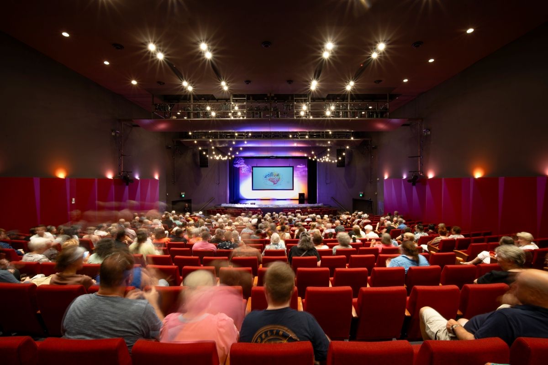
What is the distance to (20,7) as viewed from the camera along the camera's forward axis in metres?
6.12

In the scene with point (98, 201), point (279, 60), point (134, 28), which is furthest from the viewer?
point (98, 201)

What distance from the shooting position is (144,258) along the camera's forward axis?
4426 millimetres

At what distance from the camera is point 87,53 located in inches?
328

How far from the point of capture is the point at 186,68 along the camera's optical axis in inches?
372

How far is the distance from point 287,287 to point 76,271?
8.28 ft

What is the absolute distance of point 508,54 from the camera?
26.0 ft

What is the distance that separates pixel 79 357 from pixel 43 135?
34.1ft

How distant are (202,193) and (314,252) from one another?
18703 mm

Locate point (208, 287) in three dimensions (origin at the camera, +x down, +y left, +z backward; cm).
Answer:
(91, 57, -215)

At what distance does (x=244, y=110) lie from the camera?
1232 centimetres

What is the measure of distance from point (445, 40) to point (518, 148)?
4091 millimetres

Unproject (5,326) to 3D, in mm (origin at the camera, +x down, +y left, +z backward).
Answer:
(1601, 2981, -2742)

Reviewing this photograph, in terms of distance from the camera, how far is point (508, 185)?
7.93 metres

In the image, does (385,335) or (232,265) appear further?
(232,265)

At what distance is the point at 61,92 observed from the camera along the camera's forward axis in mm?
9281

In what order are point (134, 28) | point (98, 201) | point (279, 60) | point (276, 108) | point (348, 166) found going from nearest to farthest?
point (134, 28) → point (279, 60) → point (98, 201) → point (276, 108) → point (348, 166)

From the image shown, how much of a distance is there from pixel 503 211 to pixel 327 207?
14.0 metres

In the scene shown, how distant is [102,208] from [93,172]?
1.66 m

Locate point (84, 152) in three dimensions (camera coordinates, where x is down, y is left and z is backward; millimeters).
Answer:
(-1270, 8036, -10477)

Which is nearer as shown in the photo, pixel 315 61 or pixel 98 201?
pixel 315 61

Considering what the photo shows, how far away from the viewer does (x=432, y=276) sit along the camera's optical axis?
3404 millimetres

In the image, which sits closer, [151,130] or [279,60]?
[279,60]
